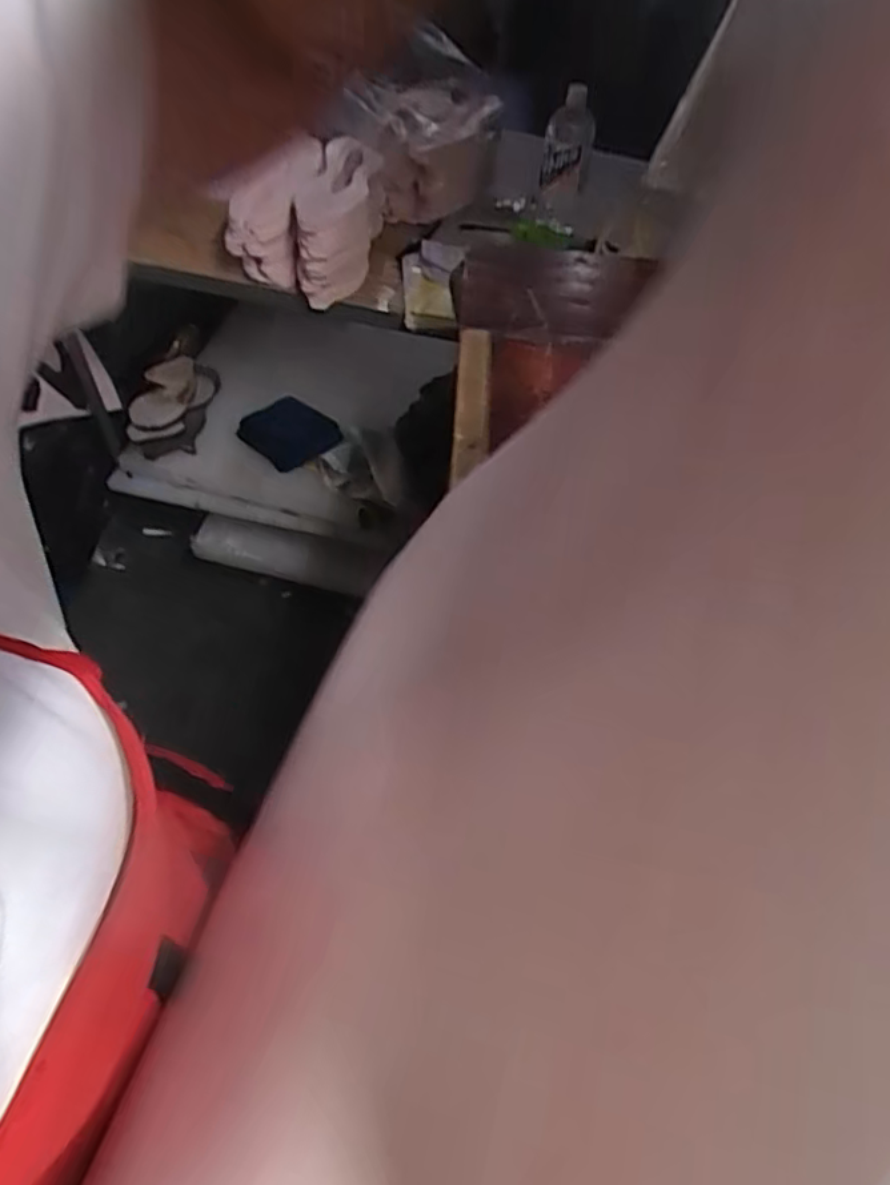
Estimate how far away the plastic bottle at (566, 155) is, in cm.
119.3
